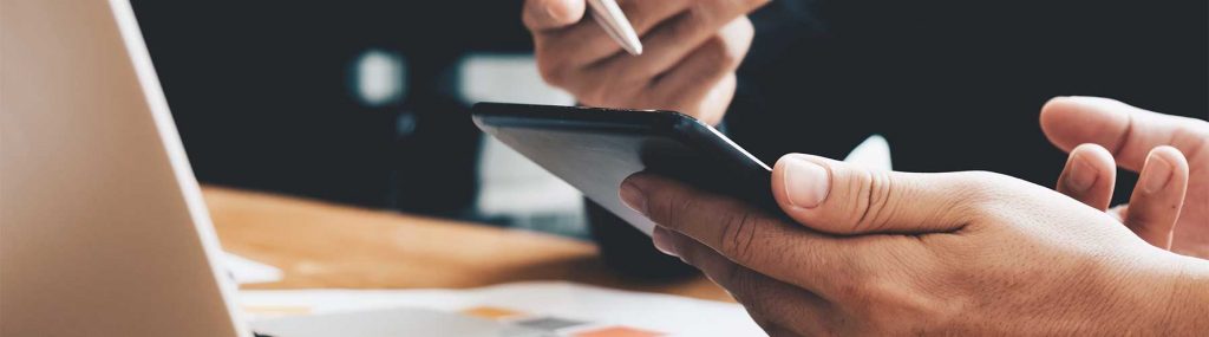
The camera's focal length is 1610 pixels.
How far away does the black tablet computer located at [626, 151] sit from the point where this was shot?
690 millimetres

